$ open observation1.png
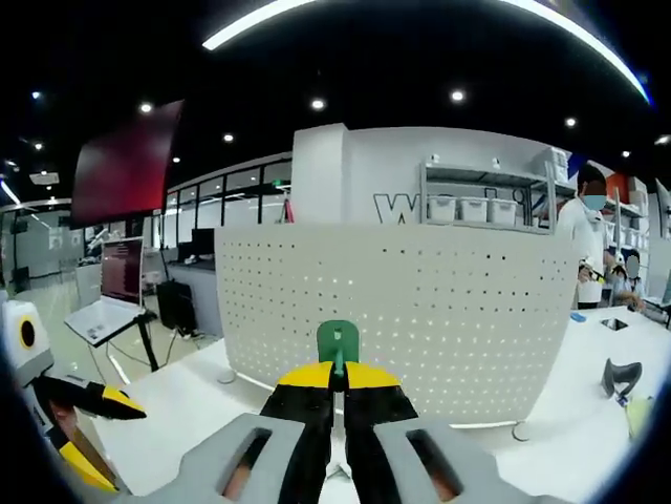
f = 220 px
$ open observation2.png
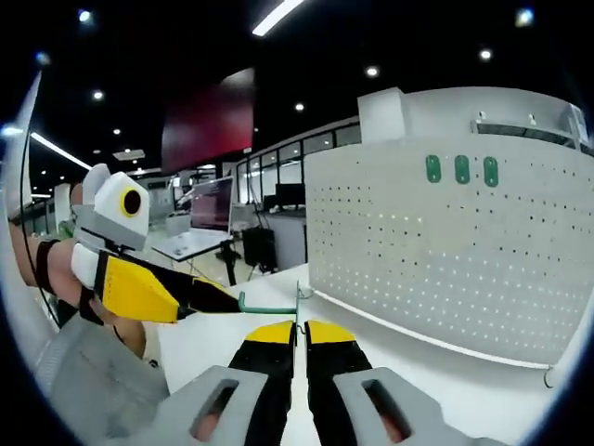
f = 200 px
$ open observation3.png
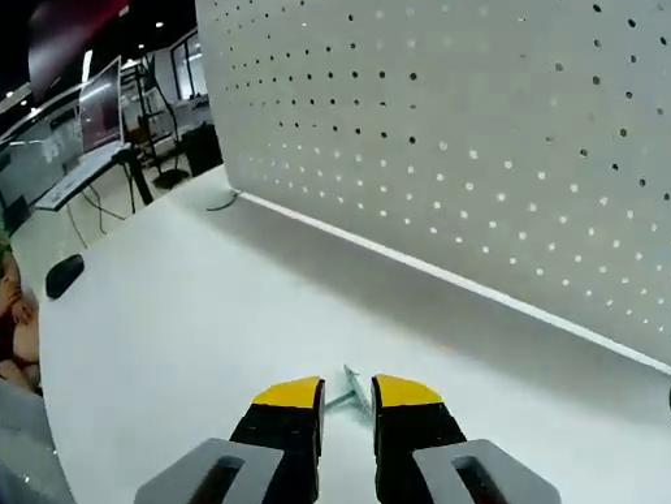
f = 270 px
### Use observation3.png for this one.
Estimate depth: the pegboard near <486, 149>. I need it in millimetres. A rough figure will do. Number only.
161

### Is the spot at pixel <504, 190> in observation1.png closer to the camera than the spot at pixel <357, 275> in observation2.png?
No

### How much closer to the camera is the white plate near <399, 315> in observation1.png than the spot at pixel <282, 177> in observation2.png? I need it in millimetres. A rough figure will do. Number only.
5089

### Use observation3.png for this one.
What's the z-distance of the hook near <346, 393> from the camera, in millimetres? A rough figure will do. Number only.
172

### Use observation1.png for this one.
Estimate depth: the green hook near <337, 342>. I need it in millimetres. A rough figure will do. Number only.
125

